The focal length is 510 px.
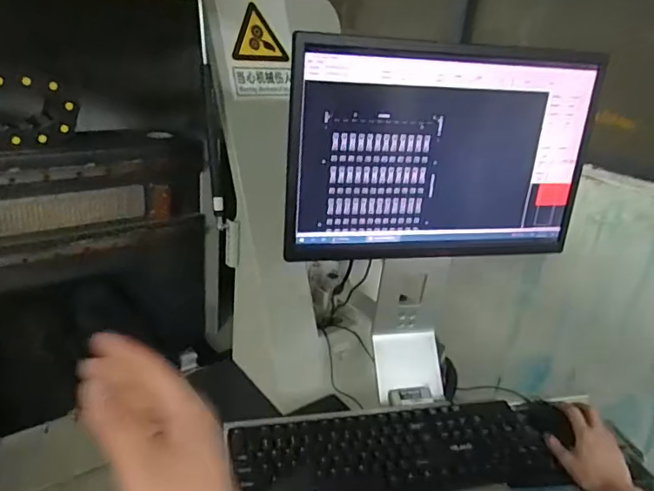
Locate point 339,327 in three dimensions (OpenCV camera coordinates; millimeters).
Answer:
(25, 170, 1059)

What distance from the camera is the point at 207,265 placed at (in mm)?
1362

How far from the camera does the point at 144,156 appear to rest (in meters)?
1.136

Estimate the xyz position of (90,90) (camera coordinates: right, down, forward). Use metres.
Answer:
(-0.787, -0.514, 1.680)

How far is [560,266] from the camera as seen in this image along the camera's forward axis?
5.072 feet

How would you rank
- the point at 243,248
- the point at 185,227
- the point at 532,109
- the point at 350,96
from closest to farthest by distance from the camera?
the point at 350,96
the point at 532,109
the point at 243,248
the point at 185,227

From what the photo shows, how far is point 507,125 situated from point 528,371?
1.177 metres

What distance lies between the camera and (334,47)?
0.608m

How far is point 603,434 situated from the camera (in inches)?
28.70

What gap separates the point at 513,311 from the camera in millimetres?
1676

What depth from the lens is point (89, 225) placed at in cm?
111.6

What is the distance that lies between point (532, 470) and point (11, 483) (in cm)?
74.7

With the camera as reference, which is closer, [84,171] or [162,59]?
[84,171]

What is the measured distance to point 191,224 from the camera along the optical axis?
4.167 ft

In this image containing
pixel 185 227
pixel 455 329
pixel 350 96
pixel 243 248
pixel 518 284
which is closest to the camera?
pixel 350 96

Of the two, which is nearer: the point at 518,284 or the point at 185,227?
the point at 185,227

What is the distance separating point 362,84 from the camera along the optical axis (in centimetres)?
63.4

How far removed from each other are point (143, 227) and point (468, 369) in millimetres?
1233

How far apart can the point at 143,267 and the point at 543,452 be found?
0.933 meters

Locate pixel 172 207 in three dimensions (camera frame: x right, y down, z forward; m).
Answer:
(-0.373, -0.091, 1.223)

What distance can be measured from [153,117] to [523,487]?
1.568 metres

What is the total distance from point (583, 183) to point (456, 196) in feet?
3.056

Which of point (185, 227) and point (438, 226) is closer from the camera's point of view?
point (438, 226)
